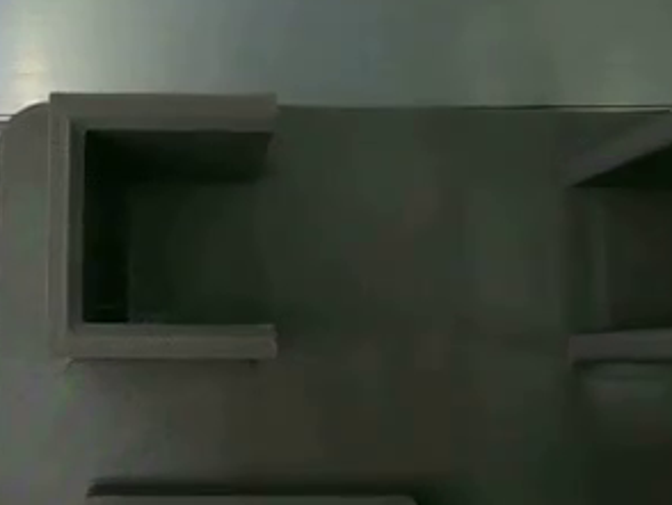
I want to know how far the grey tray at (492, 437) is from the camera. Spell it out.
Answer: seventeen centimetres
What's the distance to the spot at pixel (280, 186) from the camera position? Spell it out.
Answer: seventeen centimetres
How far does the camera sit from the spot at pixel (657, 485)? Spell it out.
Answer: eighteen centimetres
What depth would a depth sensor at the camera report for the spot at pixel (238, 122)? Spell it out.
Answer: thirteen centimetres
